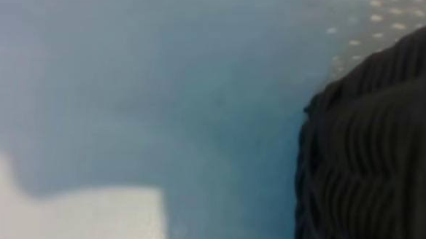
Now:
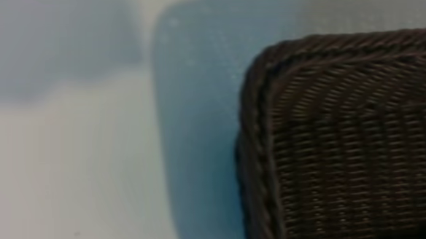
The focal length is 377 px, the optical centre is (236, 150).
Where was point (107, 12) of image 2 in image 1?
out of view
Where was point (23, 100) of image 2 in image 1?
out of view
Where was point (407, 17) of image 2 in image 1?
out of view
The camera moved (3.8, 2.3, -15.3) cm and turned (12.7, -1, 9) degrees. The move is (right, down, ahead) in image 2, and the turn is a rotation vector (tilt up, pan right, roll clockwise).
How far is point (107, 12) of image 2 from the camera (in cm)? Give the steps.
In image 1: out of view, so can't triangulate
Depth ~ 26.7 cm
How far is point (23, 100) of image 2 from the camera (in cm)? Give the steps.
In image 1: out of view, so can't triangulate
Depth ~ 24.3 cm
